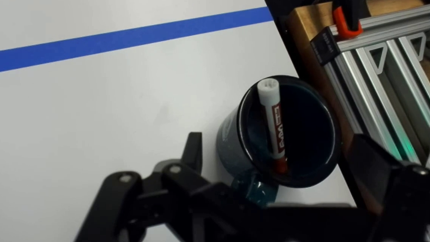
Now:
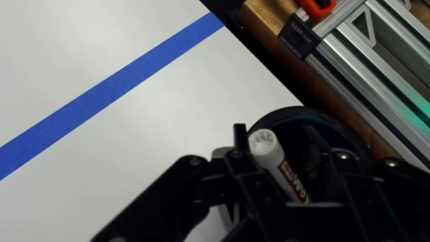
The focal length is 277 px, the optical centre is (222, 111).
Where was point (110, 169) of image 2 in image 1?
[154, 82]
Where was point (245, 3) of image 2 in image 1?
[295, 9]
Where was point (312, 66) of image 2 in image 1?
[327, 72]
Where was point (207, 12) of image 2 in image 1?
[264, 6]
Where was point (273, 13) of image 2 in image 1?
[313, 24]
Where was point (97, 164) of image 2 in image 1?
[146, 74]
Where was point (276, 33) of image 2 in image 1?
[309, 39]
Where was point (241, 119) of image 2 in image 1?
hidden
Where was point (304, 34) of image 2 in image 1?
[330, 44]
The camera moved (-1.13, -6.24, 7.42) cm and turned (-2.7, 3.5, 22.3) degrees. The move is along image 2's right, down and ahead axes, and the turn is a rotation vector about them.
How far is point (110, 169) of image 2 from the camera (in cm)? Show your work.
In image 1: (154, 82)
Lens distortion: small
Without the rotation = (154, 82) rotated by (2.7, -3.5, -22.3) degrees = (127, 100)
Parallax in y = 100 − 169 = -69 px
Pixels from centre = 100 − 111 = -11 px
Depth = (focal length × move down − pixels from centre × move ahead) / parallax = (277 × (-6.24) − (-11) × 7.42) / (-69) = (-1728.48 − (-81.62)) / (-69) = -1646.86 / (-69) = 23.9 cm
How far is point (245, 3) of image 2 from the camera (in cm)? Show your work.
In image 1: (295, 9)
Lens distortion: small
Without the rotation = (295, 9) rotated by (2.7, -3.5, -22.3) degrees = (232, -22)
Parallax in y = -22 − 3 = -25 px
Pixels from centre = -22 − 111 = -133 px
Depth = (focal length × move down − pixels from centre × move ahead) / parallax = (277 × (-6.24) − (-133) × 7.42) / (-25) = (-1728.48 − (-986.86)) / (-25) = -741.62 / (-25) = 29.7 cm
